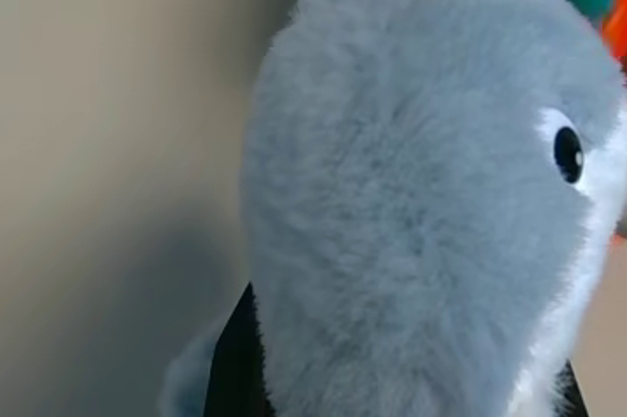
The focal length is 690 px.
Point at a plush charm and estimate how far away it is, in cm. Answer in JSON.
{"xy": [452, 156], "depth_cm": 6.8}
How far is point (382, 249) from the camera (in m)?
0.068
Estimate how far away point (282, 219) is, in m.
0.073
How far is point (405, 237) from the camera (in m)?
0.068
